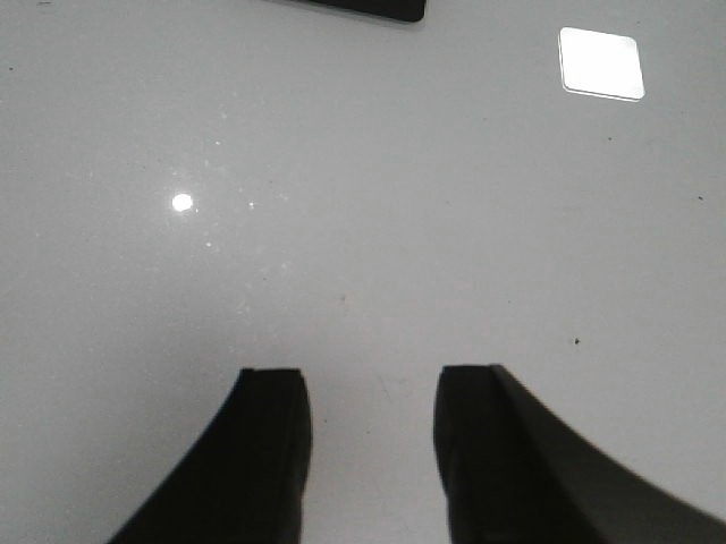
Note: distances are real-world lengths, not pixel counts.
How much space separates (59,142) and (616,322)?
38.7cm

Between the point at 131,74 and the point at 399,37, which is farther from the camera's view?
the point at 399,37

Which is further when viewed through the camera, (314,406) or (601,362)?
(601,362)

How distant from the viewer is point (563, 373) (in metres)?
0.344

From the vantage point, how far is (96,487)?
29.0 centimetres

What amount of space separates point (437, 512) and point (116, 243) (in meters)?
0.247

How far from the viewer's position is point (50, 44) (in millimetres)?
415

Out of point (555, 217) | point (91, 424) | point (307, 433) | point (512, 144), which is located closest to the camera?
point (307, 433)

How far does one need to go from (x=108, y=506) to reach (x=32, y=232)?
17.1 cm

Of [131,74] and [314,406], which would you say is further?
[131,74]

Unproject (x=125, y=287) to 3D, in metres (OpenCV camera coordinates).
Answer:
(-0.141, 0.017, 0.339)

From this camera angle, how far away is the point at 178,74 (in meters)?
0.416

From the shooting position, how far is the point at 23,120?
0.383m

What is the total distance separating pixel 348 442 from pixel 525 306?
143mm

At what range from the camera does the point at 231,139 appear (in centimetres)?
39.5

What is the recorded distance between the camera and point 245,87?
1.368 feet

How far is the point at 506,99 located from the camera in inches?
17.31

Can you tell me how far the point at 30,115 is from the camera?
386 mm

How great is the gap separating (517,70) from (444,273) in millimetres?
199

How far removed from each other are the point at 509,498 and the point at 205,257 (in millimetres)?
298

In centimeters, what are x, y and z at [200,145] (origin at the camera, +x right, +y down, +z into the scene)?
(-11.1, -7.9, 39.0)

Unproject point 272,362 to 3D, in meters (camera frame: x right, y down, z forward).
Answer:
(-0.051, 0.061, 0.328)

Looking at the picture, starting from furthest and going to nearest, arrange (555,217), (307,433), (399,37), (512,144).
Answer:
(399,37)
(512,144)
(555,217)
(307,433)
